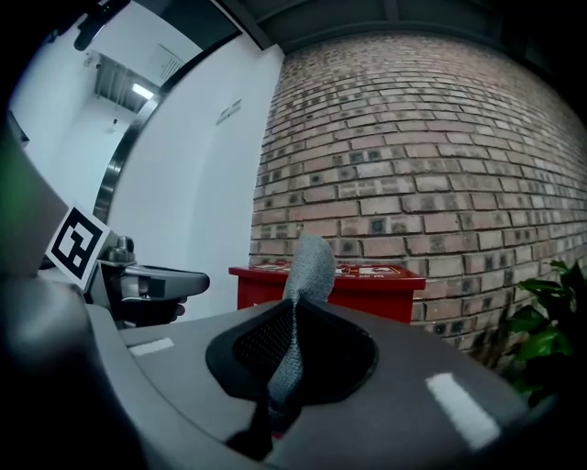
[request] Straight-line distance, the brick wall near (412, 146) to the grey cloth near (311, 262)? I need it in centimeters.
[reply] 53 cm or so.
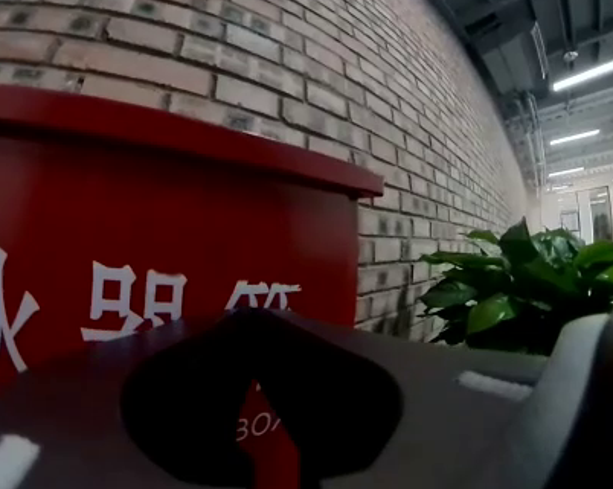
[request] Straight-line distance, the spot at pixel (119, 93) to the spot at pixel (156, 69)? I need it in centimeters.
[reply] 7 cm or so.
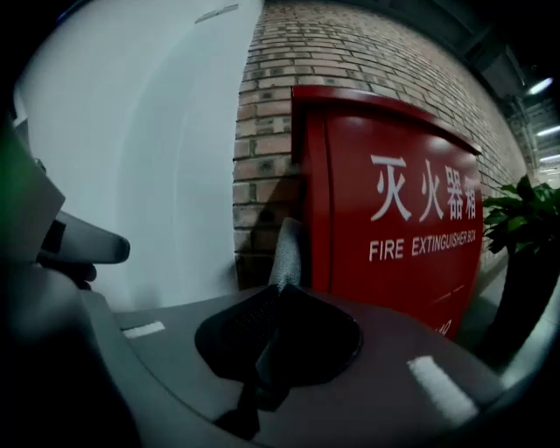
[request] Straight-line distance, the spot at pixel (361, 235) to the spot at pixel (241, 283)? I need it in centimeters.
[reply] 32 cm or so.
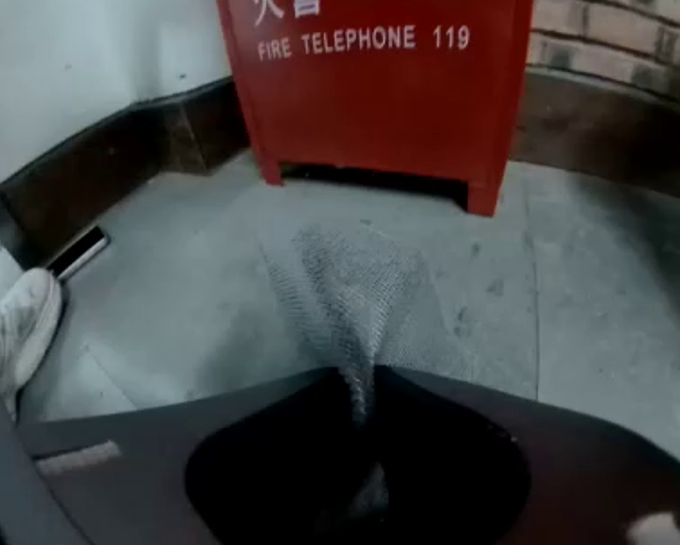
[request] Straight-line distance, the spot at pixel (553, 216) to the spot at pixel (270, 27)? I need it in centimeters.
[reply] 40 cm or so.
